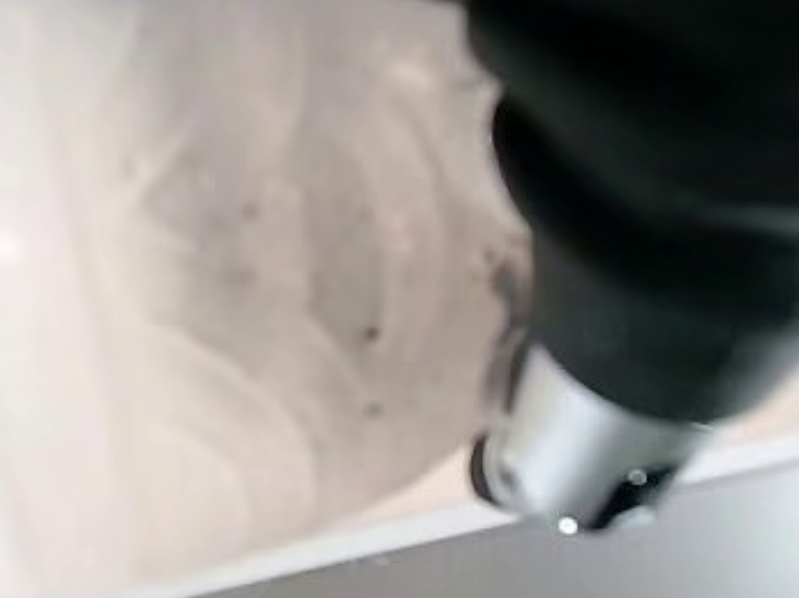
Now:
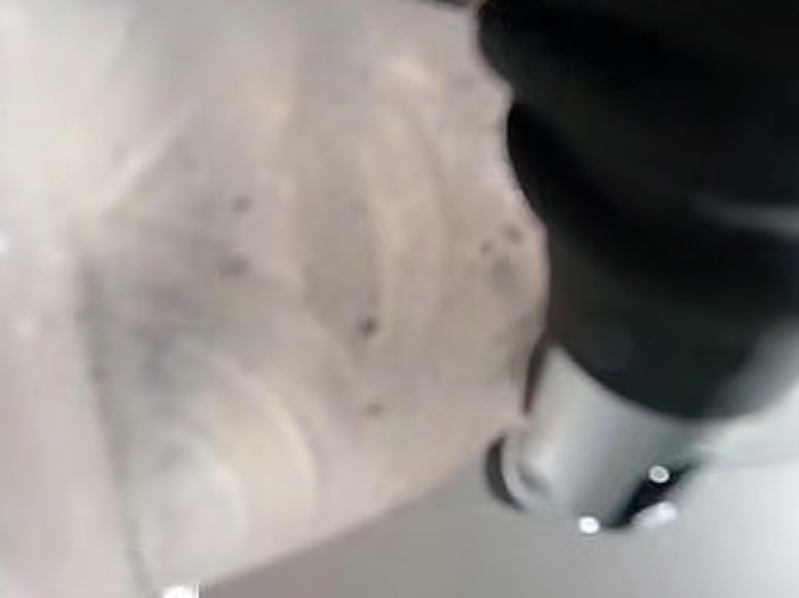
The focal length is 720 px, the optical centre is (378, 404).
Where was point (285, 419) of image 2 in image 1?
moved
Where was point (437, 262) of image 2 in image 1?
moved
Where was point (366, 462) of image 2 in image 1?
moved
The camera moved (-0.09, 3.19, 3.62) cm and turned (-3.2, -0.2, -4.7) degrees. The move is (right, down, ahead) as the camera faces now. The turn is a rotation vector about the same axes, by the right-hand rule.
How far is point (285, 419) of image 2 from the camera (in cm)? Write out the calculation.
Match in image 1: it moved, so can't triangulate
Depth ≈ 9.3 cm
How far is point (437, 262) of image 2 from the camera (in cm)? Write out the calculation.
Match in image 1: it moved, so can't triangulate
Depth ≈ 9.4 cm
